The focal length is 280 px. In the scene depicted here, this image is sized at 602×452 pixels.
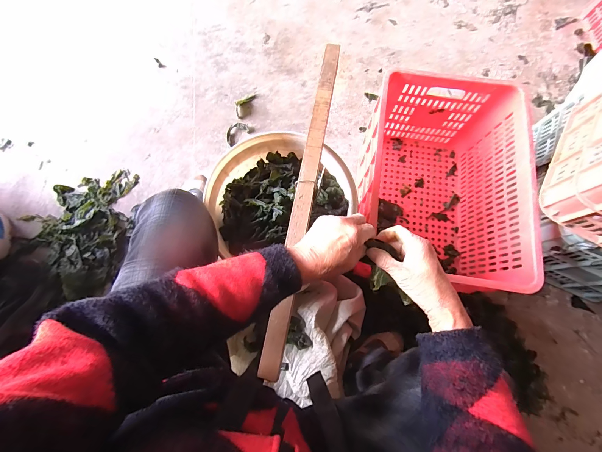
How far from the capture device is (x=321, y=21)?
3.487 feet

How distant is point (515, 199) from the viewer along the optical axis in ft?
2.095

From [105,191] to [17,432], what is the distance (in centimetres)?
89.3

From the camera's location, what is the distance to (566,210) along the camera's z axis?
1.829 ft

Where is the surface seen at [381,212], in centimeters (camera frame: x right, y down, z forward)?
(24.5, -4.1, 84.6)

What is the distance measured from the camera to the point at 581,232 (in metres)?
0.577

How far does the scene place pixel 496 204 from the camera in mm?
699

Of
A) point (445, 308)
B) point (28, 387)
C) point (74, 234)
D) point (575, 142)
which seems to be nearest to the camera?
point (28, 387)

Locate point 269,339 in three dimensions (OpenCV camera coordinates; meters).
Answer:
(-0.046, 0.163, 0.403)

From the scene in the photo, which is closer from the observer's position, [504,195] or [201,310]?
[201,310]

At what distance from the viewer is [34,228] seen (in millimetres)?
843

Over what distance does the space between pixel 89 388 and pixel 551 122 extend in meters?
1.191

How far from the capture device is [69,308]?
0.253 metres

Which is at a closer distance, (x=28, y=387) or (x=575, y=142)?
(x=28, y=387)

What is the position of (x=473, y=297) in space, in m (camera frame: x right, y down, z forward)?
(0.491, 0.204, 0.792)

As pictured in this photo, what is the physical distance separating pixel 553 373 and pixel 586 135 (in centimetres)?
62.2

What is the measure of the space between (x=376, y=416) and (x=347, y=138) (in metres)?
0.798

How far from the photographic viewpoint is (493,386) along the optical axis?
29.6 centimetres

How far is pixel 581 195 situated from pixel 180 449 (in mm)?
718

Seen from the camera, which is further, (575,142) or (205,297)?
(575,142)

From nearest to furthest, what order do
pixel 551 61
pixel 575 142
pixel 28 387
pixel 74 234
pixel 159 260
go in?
pixel 28 387 < pixel 159 260 < pixel 575 142 < pixel 74 234 < pixel 551 61

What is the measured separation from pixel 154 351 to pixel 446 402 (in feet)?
1.016

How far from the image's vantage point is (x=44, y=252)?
802mm
